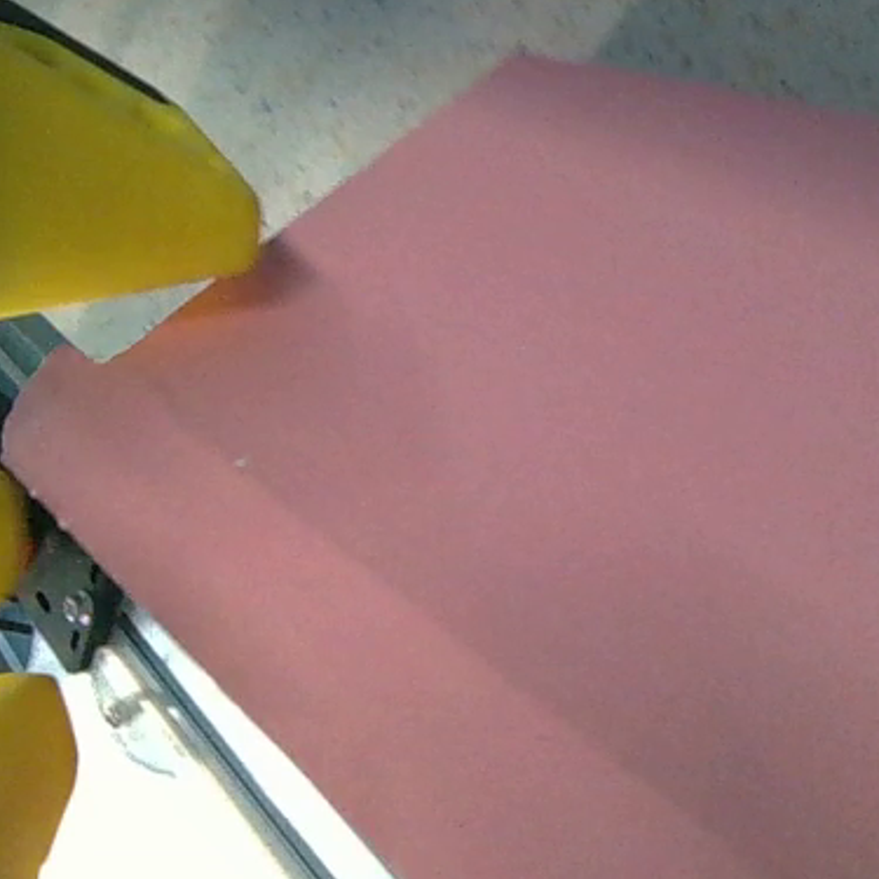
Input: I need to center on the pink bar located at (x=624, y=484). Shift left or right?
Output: Right
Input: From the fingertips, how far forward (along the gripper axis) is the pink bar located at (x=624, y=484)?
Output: About 0.049 m
